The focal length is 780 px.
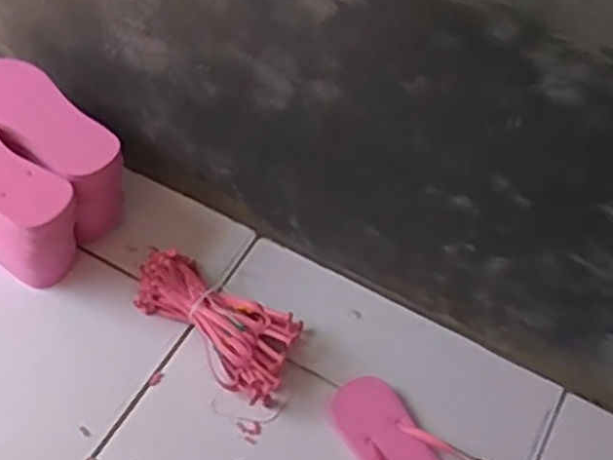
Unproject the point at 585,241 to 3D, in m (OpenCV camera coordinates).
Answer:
(0.250, 0.010, 0.722)

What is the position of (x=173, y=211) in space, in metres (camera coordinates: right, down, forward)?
(-0.168, -0.023, 0.974)

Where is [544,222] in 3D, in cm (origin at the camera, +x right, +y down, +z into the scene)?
(21.7, -0.7, 73.2)

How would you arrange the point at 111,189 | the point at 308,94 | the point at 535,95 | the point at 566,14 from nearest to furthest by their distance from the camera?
the point at 566,14 → the point at 535,95 → the point at 308,94 → the point at 111,189

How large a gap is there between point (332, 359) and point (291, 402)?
0.076 m

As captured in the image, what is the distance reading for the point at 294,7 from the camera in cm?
70.3

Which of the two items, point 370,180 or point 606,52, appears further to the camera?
point 370,180

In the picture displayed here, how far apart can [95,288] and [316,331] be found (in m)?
0.269

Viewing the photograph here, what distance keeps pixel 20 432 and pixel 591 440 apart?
0.598m

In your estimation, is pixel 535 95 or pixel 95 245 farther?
pixel 95 245

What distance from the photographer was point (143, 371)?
844 mm

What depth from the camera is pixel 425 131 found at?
2.407ft

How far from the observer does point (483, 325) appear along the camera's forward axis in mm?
874

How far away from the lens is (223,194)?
0.957 meters

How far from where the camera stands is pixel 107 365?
0.853 metres

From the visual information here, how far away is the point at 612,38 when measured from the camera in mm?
582

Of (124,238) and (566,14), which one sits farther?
(124,238)

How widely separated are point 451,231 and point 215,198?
0.314m

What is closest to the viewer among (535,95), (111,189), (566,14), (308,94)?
(566,14)

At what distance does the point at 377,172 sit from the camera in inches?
31.32

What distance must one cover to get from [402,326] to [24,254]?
0.433 meters

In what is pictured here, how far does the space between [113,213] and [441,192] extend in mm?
389

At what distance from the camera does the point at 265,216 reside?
94.8 centimetres
